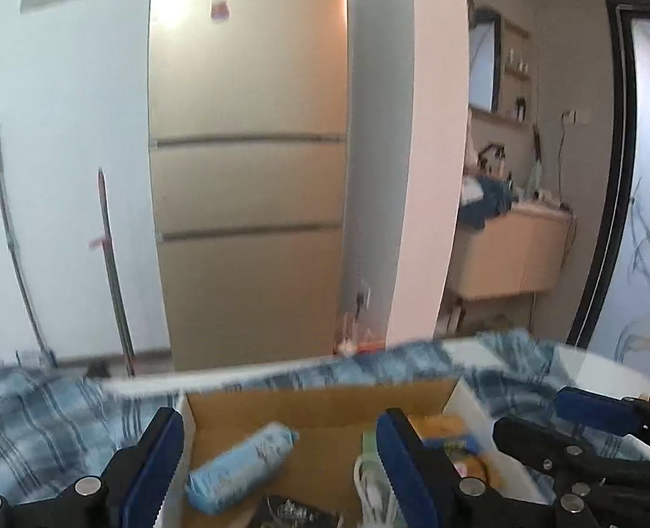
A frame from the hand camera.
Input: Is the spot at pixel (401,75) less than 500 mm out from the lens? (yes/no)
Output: No
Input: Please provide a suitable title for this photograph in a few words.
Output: Robot grippers above an open box
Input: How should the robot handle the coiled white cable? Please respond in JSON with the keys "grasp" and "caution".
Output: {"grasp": "Close the jaws gently around the bundled loops and lift them together.", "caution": "Lift slowly so that the cable does not snag on neighbouring items, and avoid pulling on a single strand."}
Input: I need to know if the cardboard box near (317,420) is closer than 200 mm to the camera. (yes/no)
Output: No
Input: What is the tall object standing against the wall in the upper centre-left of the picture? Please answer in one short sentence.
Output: It is a gold-coloured refrigerator with three stacked doors.
